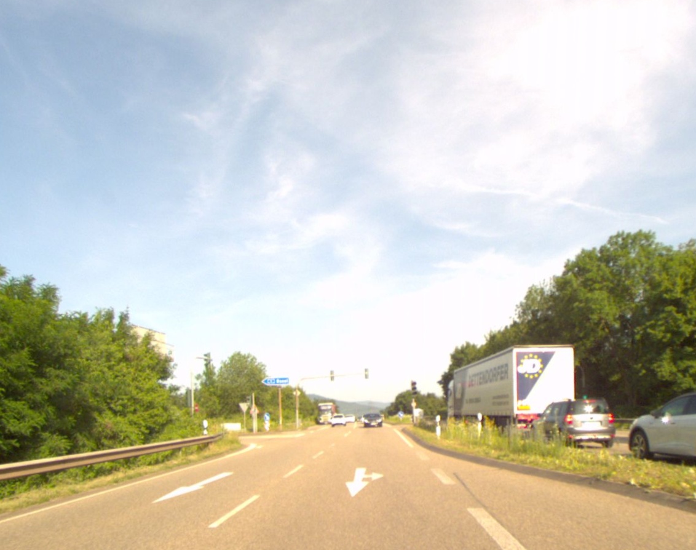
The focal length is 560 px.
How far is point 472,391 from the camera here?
30.7 metres

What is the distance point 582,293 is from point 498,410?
2270cm

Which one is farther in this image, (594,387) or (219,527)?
(594,387)

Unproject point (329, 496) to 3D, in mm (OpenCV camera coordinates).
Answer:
(-342, 4268, 10298)

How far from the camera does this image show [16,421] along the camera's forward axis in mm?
14806

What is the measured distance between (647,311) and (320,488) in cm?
4496

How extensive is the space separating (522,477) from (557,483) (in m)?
1.38

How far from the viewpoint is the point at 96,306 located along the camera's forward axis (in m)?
32.7

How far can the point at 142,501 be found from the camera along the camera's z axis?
10.8 meters

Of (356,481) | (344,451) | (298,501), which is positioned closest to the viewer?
(298,501)

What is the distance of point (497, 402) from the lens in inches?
991

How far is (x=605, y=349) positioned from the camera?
50.0m

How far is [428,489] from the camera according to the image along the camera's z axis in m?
10.5

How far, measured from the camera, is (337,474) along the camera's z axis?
45.5 feet

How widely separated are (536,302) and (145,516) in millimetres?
53177

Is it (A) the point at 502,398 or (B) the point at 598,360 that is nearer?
(A) the point at 502,398

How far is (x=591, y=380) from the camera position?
53081 millimetres

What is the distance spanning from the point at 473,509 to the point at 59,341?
11967mm

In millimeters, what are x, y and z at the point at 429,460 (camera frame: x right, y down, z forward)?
(2596, 5759, 16721)

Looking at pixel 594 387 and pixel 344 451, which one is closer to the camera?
pixel 344 451

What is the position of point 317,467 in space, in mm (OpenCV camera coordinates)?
(-878, 5633, 15772)

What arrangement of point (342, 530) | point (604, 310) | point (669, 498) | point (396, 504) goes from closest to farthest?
point (342, 530), point (669, 498), point (396, 504), point (604, 310)

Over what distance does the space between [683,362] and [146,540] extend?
37.0 m
